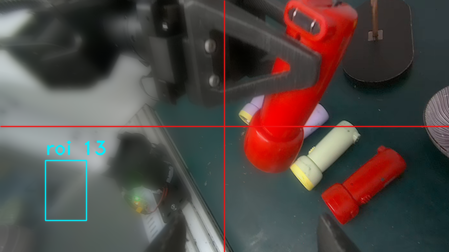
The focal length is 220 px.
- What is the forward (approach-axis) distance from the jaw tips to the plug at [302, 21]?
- roughly 5.7 cm
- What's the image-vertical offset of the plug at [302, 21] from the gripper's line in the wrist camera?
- 7.3 cm up
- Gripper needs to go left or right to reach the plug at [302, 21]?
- right
